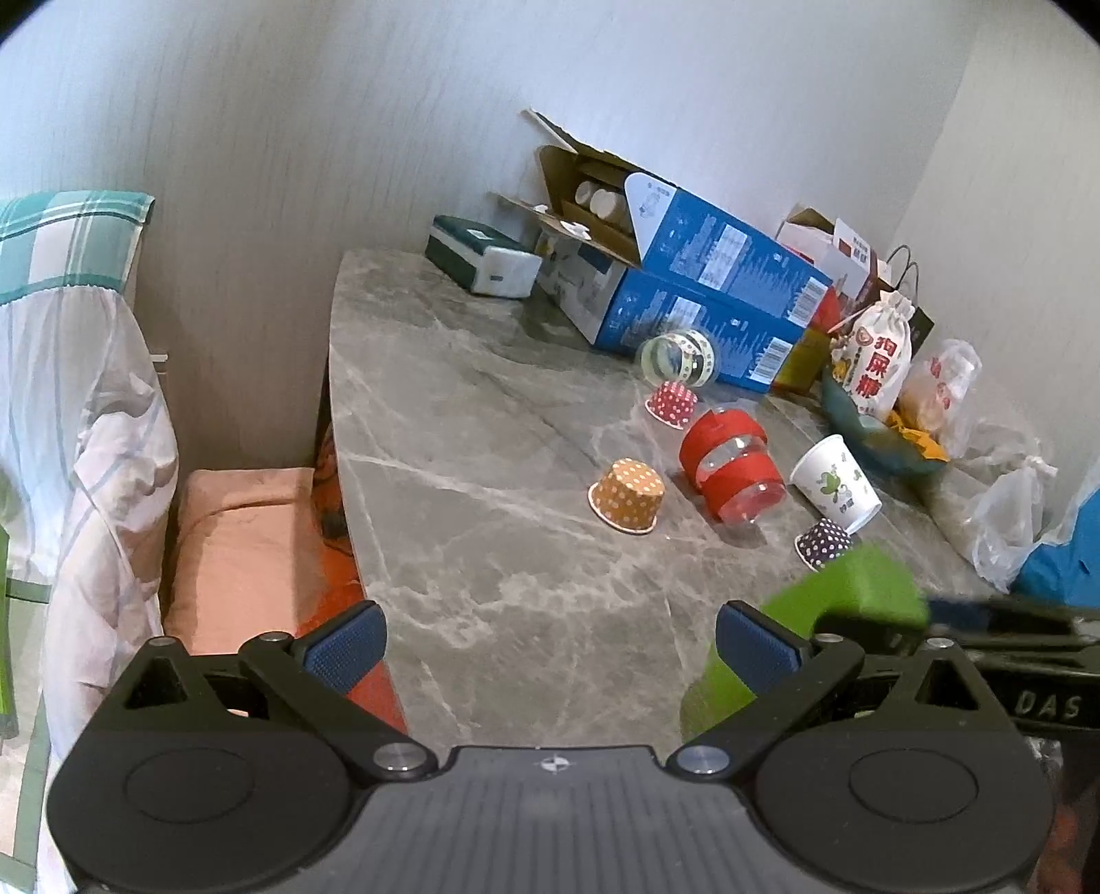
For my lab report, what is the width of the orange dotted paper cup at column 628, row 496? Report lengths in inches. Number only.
1.7

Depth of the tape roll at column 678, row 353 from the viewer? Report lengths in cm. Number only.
51.1

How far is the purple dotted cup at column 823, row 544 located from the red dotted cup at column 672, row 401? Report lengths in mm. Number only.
192

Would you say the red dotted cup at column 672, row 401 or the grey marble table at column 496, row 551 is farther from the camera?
red dotted cup

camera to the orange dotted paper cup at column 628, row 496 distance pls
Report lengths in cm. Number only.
31.4

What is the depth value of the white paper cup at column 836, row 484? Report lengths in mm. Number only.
425

